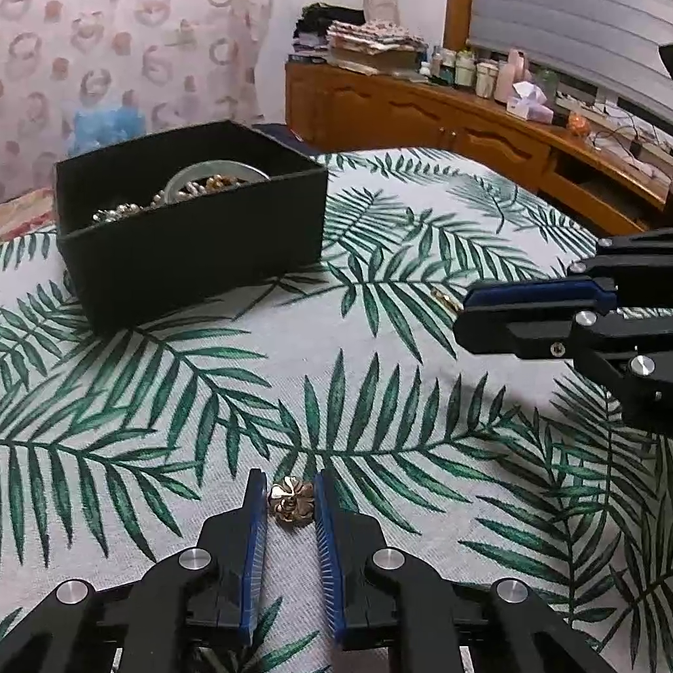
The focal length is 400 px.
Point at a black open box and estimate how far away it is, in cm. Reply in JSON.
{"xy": [194, 243], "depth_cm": 16.9}
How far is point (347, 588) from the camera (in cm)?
7.0
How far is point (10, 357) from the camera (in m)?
0.169
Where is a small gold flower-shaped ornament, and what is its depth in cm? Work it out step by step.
Location: (290, 501)
Edge pixels: (291, 476), (291, 525)
Apparent size = 525 - 476 = 49 px
Real size ≈ 1.6 cm
Distance from the camera = focal length · real size / apparent size = 400 · 1.6 / 49 = 13.1 cm
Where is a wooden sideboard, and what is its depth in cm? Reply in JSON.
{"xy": [488, 127], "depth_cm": 100.8}
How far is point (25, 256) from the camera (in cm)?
23.0
